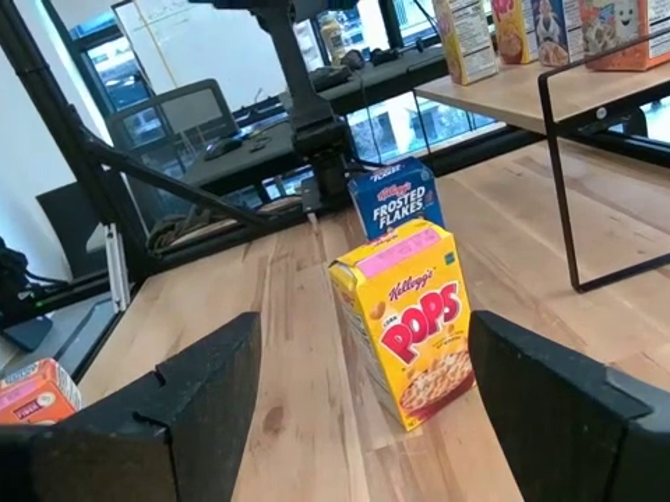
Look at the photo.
> Nearer to camera: pixel (591, 346), or pixel (525, 134)?
Pixel (591, 346)
> If I'm looking through this camera, how far away is pixel (503, 99)? Say it as you would aloud.
Forty-three centimetres
> Looking at this photo, what's the depth of pixel (638, 222)? Say it as you would aloud.
Forty-four centimetres
> what depth is pixel (444, 472) at
Say it as you would aloud.
Twenty-seven centimetres
> Which is closer to where the photo was taken from, pixel (581, 379) or pixel (450, 378)?
Pixel (581, 379)
> What distance separates pixel (444, 472) from pixel (638, 222)? Say it as you would aloud.
Thirty-three centimetres
> Estimate how far pixel (591, 346) lies from pixel (581, 379) in the physical scene. Say it as you would aloud.
Thirty centimetres
